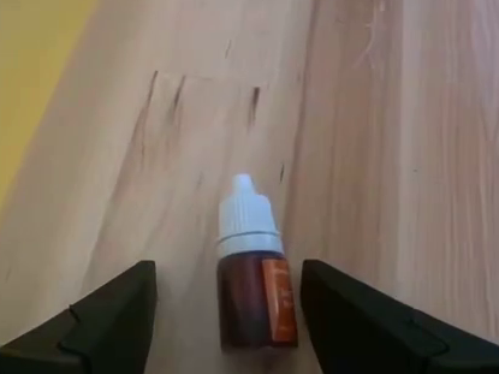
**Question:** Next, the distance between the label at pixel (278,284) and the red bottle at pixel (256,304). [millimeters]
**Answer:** 8 mm

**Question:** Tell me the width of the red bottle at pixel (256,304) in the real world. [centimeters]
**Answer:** 2 cm

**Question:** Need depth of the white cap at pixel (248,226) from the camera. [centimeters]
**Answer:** 11 cm

